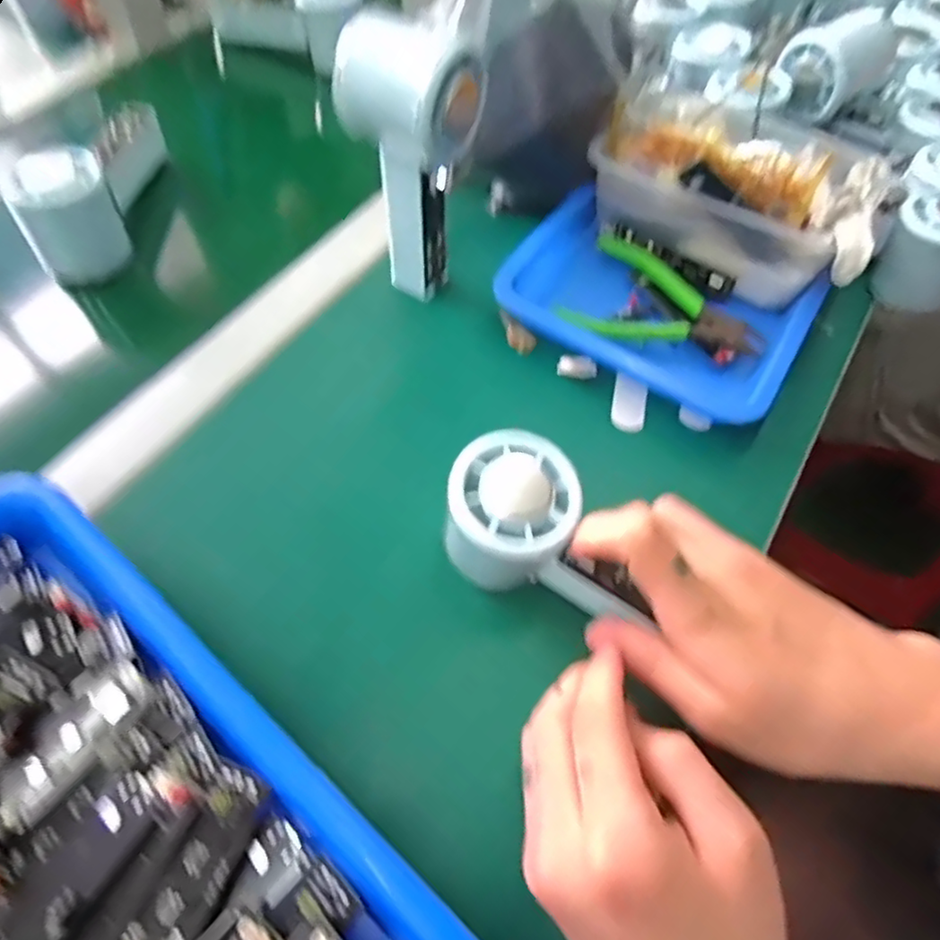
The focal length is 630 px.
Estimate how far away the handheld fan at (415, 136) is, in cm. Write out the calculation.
Edges: (440, 20), (396, 288)
Real size ≈ 15.3 cm
Apparent size = √((440 − 396)² + (288 − 20)²) = 272 px
Depth = focal length × real size / apparent size = 630 × 15.3 / 272 = 35.4 cm
